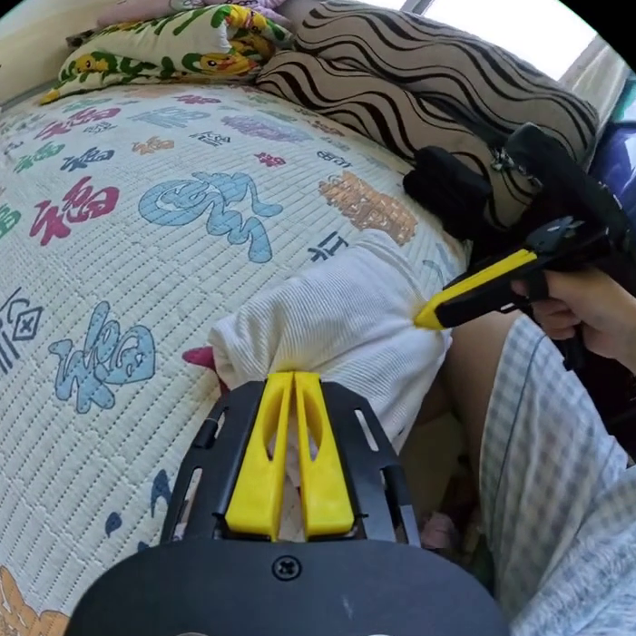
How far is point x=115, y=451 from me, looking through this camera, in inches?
4in
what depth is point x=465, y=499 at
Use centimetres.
56cm
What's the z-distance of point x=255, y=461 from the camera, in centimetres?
7cm
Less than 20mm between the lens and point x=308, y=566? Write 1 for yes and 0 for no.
0
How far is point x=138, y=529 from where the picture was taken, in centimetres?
9cm
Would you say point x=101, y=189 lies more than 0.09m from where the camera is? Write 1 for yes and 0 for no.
1
